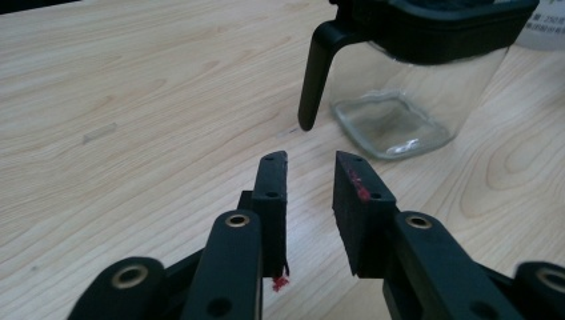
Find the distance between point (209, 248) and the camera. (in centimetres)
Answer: 6.6 centimetres
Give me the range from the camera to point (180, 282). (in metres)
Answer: 0.069 metres
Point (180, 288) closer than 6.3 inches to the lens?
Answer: yep
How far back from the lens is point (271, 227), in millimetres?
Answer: 86 millimetres
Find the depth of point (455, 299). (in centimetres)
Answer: 5.4 centimetres
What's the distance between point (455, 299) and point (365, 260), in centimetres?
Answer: 3.5 centimetres
